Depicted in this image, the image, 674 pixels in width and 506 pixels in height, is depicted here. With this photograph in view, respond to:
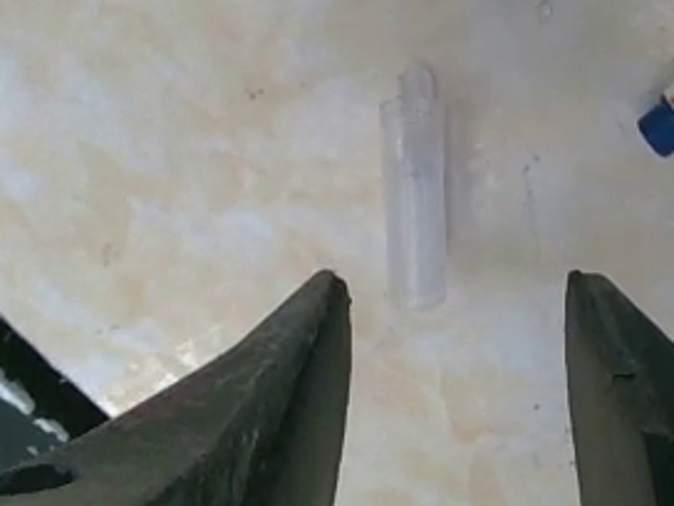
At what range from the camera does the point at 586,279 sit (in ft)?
0.443

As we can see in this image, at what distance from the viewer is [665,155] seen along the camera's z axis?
0.166 meters

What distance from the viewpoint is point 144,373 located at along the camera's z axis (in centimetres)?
22.3

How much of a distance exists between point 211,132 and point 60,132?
30 millimetres

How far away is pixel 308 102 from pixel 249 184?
2.2 centimetres

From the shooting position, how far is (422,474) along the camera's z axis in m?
0.225

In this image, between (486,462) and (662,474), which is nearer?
(662,474)

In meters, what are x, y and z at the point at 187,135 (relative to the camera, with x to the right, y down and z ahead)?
(-0.028, -0.023, 0.192)

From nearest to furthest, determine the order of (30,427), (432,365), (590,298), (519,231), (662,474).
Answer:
(662,474) < (590,298) < (519,231) < (432,365) < (30,427)

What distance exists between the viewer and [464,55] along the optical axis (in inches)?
6.79

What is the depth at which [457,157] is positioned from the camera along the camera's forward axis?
0.600ft

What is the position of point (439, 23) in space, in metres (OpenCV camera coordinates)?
(0.018, -0.041, 0.170)

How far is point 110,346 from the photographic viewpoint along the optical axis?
22.1cm

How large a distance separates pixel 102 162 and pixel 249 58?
3.8cm

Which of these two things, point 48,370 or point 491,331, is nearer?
point 491,331

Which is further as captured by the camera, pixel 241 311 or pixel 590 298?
pixel 241 311

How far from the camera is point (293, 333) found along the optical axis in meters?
0.117

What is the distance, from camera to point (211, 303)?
21.1 cm

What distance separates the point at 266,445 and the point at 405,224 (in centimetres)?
10.4

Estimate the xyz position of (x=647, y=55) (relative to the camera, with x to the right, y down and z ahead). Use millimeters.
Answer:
(55, -35, 166)

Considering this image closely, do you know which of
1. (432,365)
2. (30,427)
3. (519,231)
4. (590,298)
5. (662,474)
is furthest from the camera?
(30,427)

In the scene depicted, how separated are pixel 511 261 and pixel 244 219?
5.4cm

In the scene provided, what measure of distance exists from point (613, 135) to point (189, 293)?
93mm
